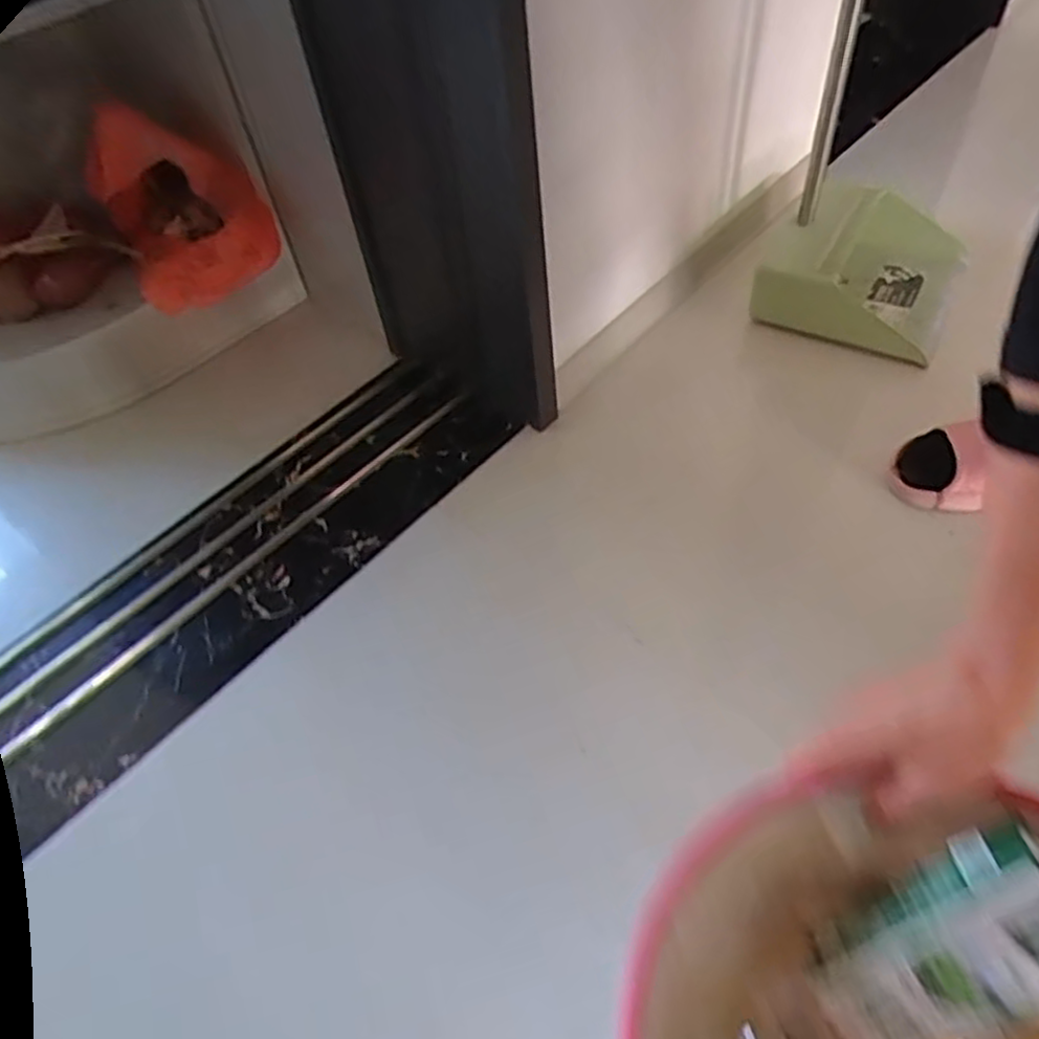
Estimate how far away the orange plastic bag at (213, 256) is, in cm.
97.2
